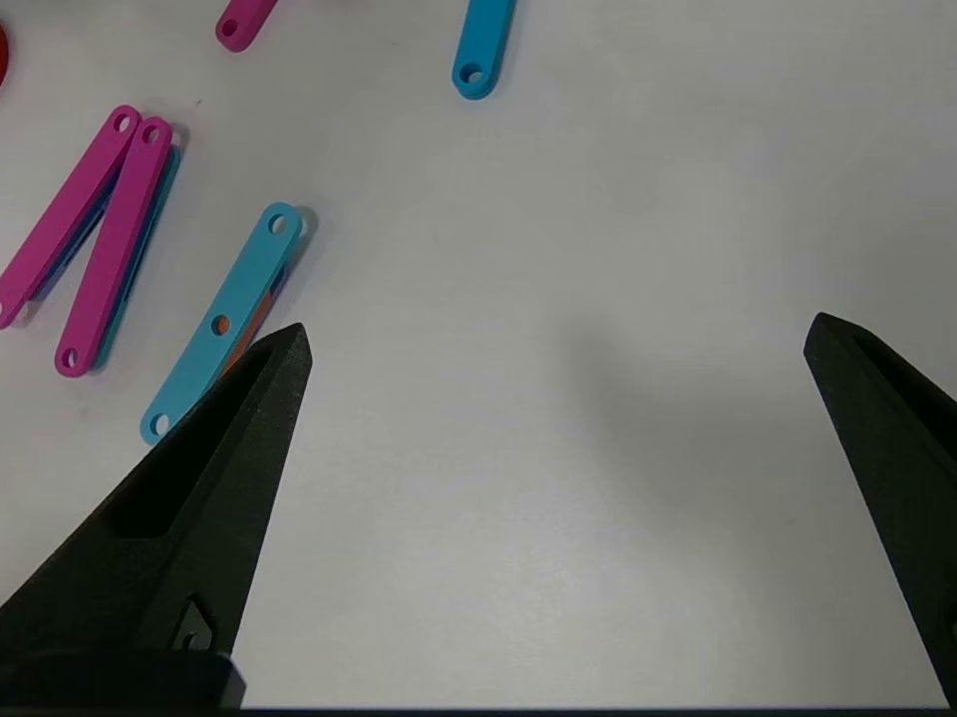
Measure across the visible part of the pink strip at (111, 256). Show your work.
Real size ≈ 12.8 cm
Edge pixels: (69, 377), (160, 119)
Size in the image = √((160 - 69)² + (377 - 119)²) = 274 px
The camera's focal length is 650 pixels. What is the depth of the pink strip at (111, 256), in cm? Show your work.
Distance = focal length · real size / size in the image = 650 · 12.8 / 274 = 30.4 cm
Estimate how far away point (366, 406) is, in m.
0.27
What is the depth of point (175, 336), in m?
0.30
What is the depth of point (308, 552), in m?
0.26
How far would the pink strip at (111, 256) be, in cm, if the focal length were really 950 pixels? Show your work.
Distance = focal length · real size / size in the image = 950 · 12.8 / 274 = 44.4 cm
